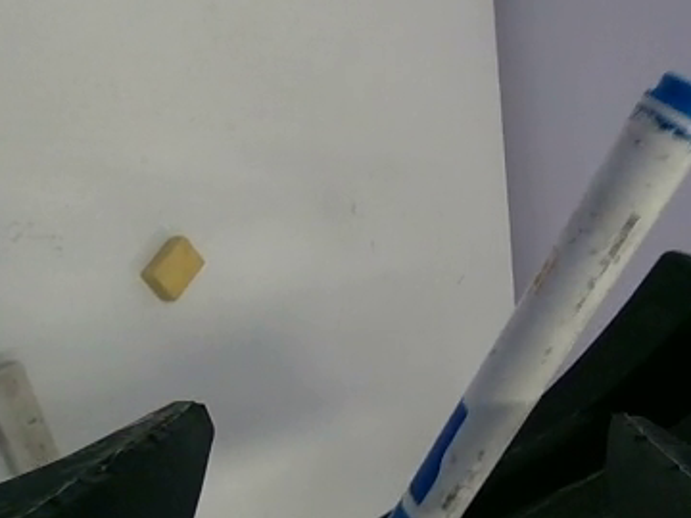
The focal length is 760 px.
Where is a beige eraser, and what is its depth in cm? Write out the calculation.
Position in the image: (175, 265)
Opposite edges: (153, 293), (190, 246)
Size in pixels = sqrt((190 - 153)^2 + (293 - 246)^2) = 60 px
Actual size ≈ 3.4 cm
Distance from the camera = focal length * actual size / size in pixels = 760 * 3.4 / 60 = 43.1 cm
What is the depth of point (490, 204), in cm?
80.4
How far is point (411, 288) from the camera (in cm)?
66.5
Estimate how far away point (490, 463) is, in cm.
17.3
